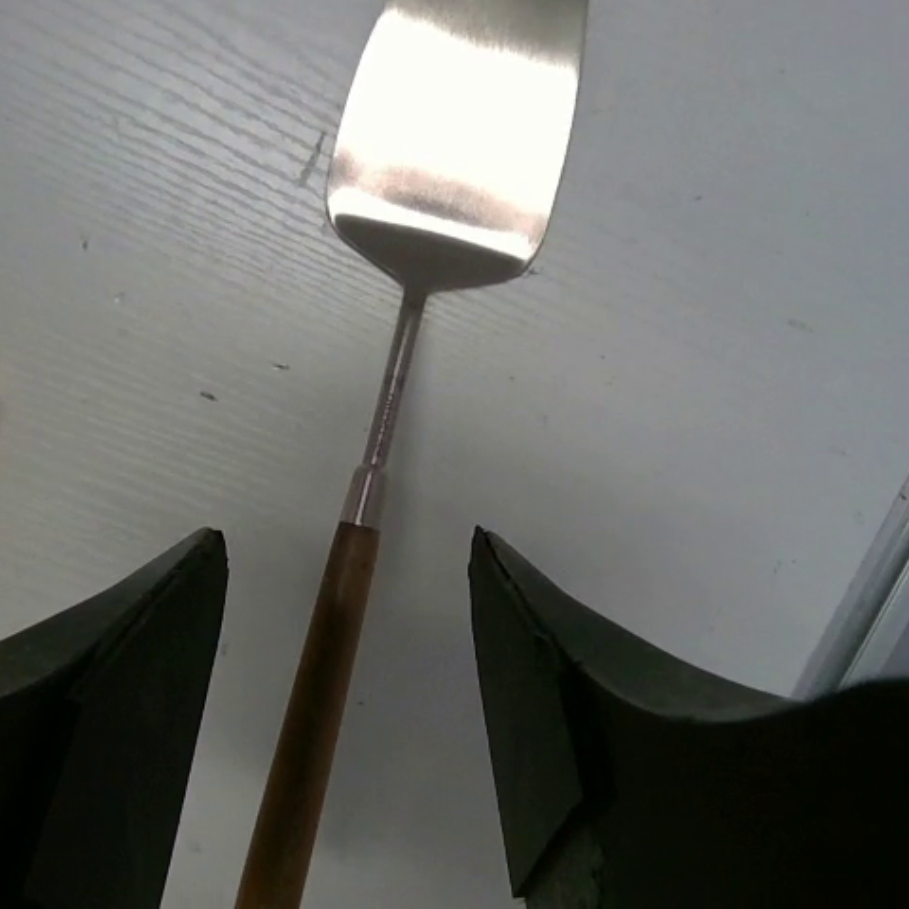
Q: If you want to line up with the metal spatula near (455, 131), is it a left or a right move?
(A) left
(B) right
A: B
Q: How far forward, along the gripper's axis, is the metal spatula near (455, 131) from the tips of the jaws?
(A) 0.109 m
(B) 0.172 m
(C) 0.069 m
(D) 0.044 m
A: A
